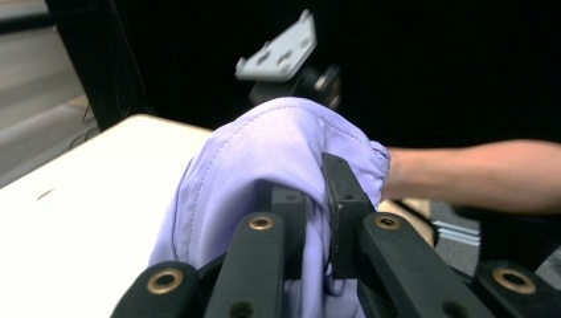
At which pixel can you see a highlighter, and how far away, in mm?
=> I don't see the highlighter anywhere in the frame.
Which is nearer to the camera, would you say: the garment seen at (265,151) or the surface at (44,89)?
=> The garment seen at (265,151).
I'd like the distance from the camera to the surface at (435,232).
=> Roughly 403 millimetres from the viewpoint.
Is the separation between the surface at (131,88) and the camera under 3000 millimetres? True or false?
=> True.
